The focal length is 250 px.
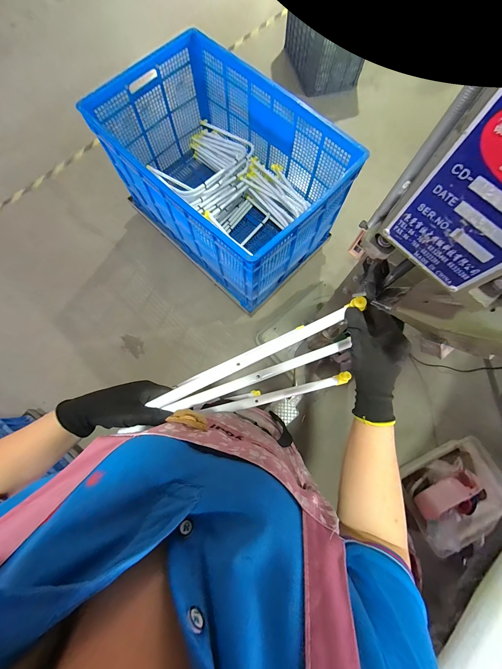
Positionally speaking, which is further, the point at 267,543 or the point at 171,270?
the point at 171,270

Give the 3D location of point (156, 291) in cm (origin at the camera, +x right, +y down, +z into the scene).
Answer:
(-57.0, -26.1, 151.6)

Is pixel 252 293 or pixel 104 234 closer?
pixel 252 293

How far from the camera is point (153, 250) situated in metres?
1.507

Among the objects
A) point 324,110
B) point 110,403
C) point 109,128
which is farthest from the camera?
point 324,110

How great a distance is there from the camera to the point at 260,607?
0.487ft

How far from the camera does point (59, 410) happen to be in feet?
1.070

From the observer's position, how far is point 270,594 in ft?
0.505

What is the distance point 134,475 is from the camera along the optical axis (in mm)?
201

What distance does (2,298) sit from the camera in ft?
5.440

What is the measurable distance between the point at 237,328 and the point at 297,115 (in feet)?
3.415

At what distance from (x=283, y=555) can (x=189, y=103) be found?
1.854 m

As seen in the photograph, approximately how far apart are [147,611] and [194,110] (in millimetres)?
1889

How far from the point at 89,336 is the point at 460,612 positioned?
1.803 metres

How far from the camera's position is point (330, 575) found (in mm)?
173

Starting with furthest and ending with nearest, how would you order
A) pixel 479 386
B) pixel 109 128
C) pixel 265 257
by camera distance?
pixel 479 386 → pixel 109 128 → pixel 265 257

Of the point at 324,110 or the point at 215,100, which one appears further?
the point at 324,110

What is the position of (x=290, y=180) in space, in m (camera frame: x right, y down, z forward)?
(0.212, -0.827, 1.353)

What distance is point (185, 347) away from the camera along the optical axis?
1.481 metres

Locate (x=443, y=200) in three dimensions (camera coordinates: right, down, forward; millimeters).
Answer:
(115, -80, 151)

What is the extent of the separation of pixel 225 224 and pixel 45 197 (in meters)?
1.166

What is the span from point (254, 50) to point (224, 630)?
3.010m

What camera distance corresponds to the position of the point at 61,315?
5.119 ft
